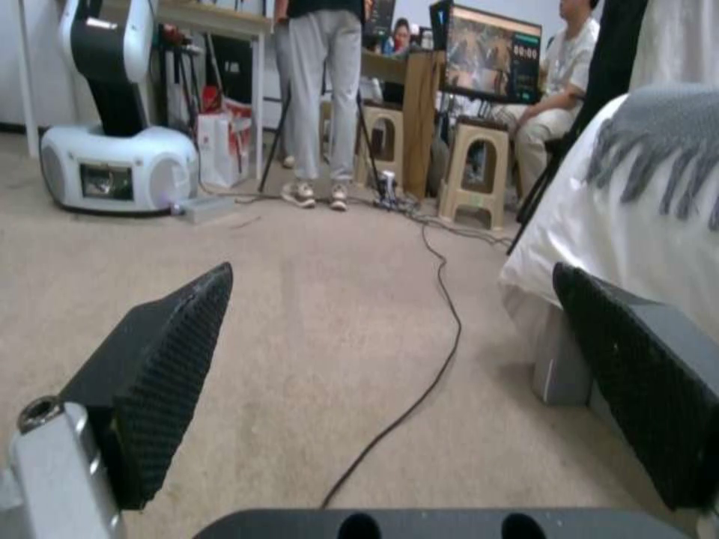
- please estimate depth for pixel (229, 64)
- 3291mm, roughly.
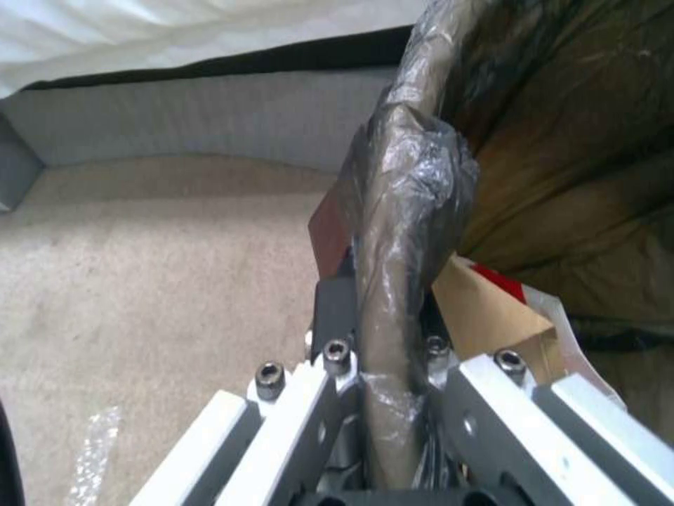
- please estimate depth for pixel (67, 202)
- 735mm, roughly.
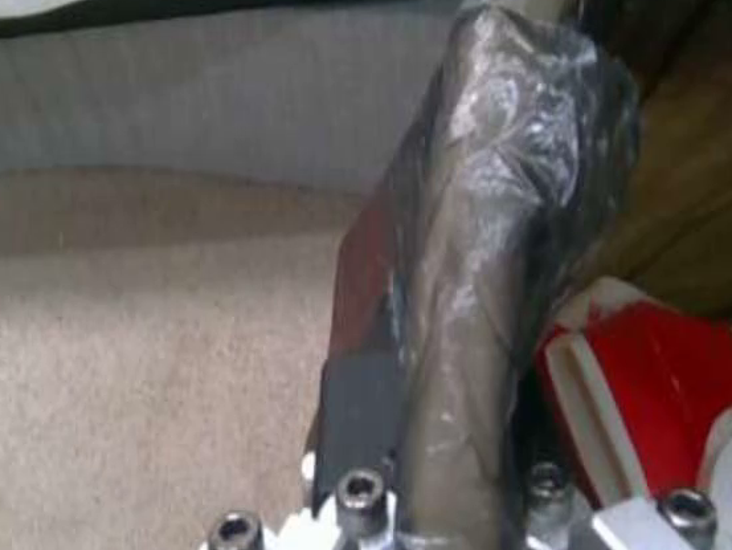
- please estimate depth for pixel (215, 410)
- 586mm, roughly.
